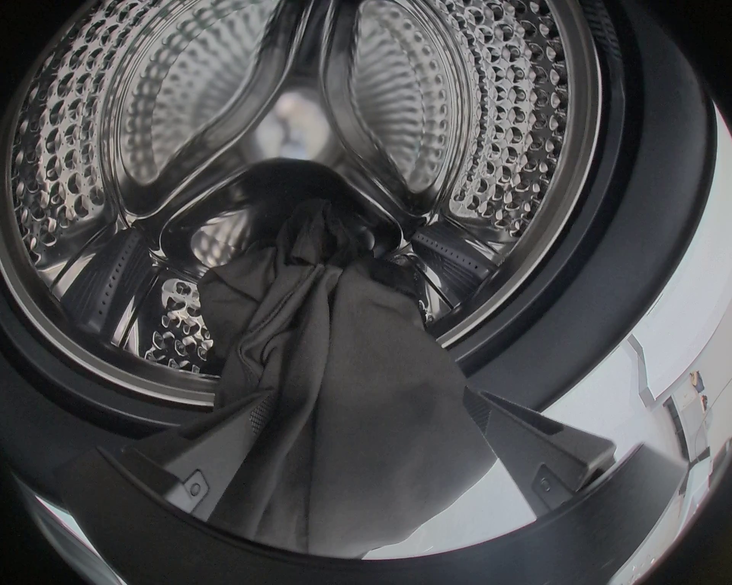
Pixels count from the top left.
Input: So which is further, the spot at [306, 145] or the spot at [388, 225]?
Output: spot at [388, 225]
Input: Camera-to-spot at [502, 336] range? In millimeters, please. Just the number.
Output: 114
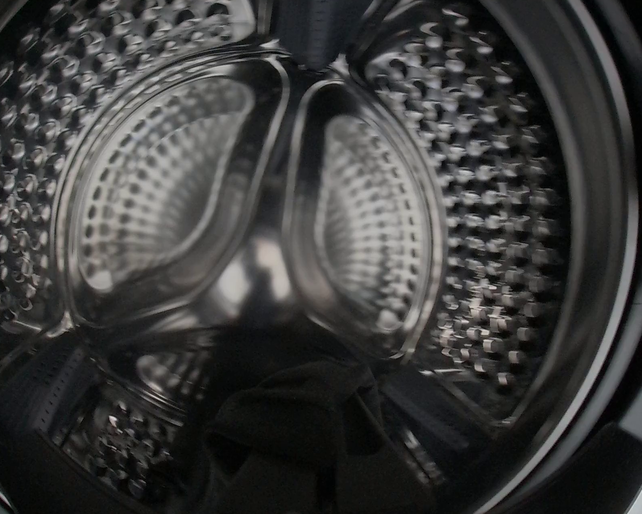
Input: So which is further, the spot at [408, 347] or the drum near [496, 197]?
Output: spot at [408, 347]
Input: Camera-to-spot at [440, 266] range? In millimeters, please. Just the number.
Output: 263
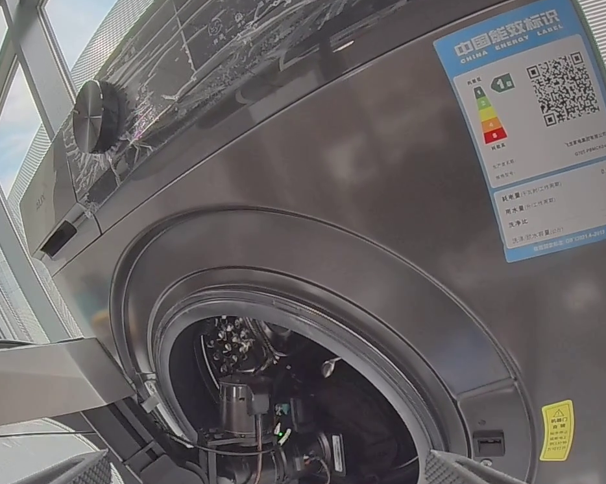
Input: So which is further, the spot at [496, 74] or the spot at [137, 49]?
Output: spot at [137, 49]
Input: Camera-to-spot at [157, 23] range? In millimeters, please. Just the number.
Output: 194
